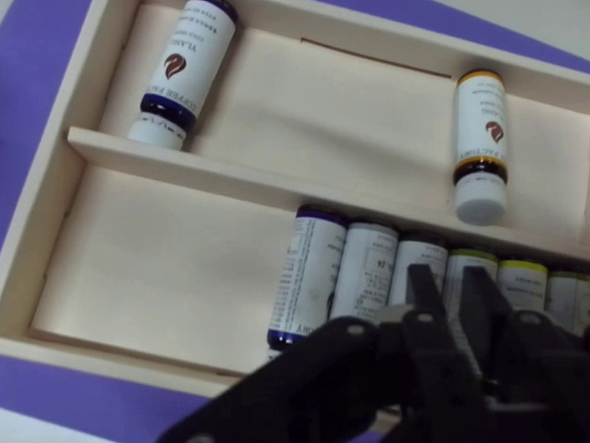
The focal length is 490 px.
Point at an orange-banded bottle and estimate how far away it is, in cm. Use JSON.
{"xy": [482, 128], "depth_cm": 22.0}
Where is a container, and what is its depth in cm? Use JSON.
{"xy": [190, 59], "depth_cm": 21.7}
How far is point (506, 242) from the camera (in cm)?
22.2
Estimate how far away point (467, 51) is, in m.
0.24
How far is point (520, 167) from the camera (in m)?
0.25
